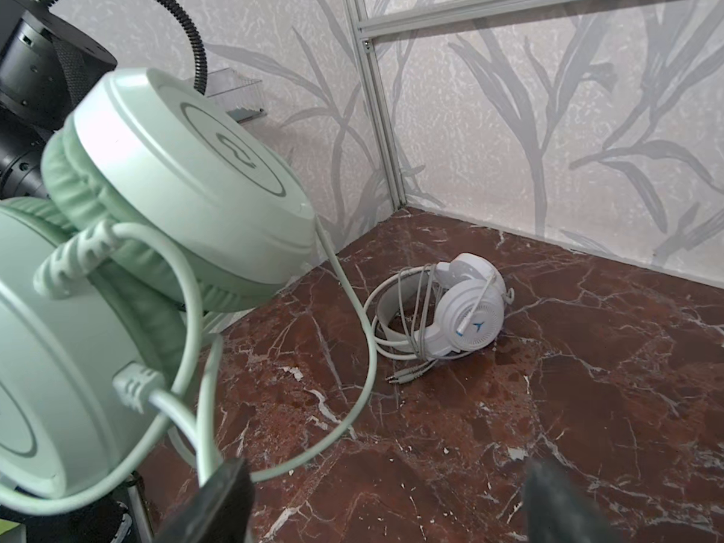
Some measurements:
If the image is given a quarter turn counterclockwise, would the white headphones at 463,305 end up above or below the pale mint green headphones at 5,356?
above
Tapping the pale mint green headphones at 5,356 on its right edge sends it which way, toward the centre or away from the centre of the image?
away from the centre
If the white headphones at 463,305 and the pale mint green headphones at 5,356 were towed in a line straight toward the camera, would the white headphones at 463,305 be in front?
no
